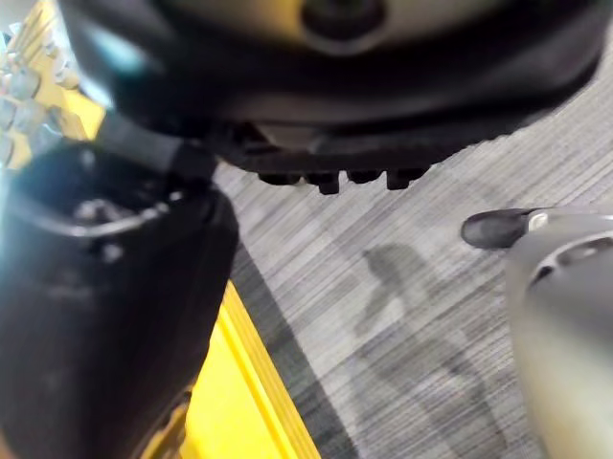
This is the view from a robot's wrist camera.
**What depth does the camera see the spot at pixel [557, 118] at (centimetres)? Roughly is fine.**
53cm

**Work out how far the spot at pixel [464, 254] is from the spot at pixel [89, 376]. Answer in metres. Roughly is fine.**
0.63m

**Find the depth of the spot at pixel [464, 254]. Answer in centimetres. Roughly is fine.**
57cm

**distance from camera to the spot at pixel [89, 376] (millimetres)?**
43mm

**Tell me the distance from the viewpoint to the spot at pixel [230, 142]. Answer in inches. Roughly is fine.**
2in

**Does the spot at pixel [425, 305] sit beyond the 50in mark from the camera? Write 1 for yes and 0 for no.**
0

